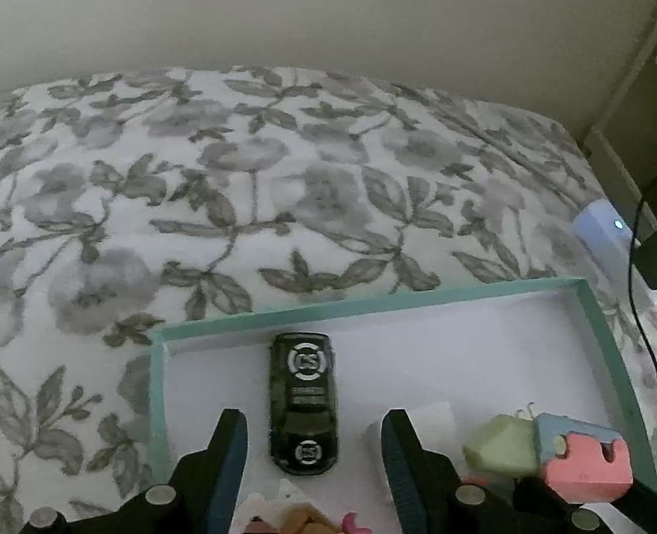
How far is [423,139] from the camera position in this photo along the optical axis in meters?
0.357

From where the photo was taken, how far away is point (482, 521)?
0.062m

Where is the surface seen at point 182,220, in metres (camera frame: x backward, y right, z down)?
(-0.258, -0.098, -0.033)

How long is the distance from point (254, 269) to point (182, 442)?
112 millimetres

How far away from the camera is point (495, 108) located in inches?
17.14

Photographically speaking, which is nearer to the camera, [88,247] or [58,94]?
[88,247]

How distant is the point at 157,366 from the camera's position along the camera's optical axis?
17.5 centimetres

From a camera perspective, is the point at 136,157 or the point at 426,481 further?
the point at 136,157

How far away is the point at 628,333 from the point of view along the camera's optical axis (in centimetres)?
27.6

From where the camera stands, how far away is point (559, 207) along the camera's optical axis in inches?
13.59

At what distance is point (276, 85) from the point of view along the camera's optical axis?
1.224ft

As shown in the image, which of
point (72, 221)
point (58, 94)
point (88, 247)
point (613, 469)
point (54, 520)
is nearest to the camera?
point (54, 520)

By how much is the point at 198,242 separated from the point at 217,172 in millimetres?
71

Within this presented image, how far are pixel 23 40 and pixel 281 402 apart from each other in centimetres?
51.5

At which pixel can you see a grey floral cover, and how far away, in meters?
(65, 237), 0.226 meters

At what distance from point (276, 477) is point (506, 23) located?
52.3 cm

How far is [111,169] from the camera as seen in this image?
0.279 metres

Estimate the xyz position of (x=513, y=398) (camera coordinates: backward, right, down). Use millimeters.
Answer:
(-221, 117, 79)
